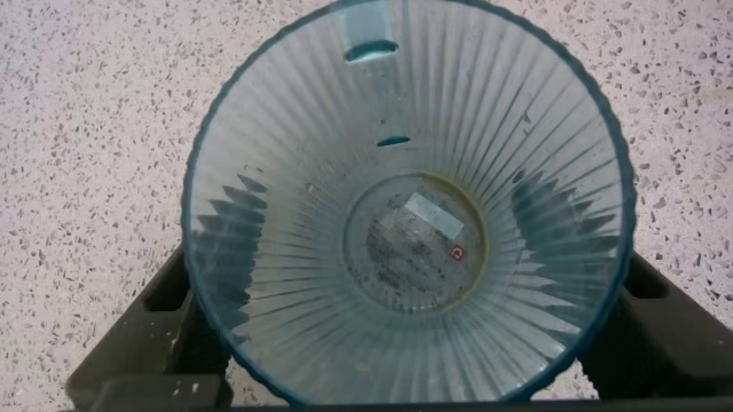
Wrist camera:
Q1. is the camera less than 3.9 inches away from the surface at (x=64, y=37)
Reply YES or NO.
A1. NO.

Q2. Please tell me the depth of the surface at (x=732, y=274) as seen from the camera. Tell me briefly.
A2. Roughly 5.8 inches.

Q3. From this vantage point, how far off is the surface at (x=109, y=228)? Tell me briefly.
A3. Approximately 8.0 inches.

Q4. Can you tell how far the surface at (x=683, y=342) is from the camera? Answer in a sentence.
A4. It's roughly 2.6 inches from the lens.

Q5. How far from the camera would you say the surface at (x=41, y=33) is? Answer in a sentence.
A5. I'd estimate 9.7 inches.

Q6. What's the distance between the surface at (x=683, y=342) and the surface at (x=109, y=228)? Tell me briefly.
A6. Roughly 9.5 inches in a straight line.

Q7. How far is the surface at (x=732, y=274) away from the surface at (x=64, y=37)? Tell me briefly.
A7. Estimated: 15.1 inches.

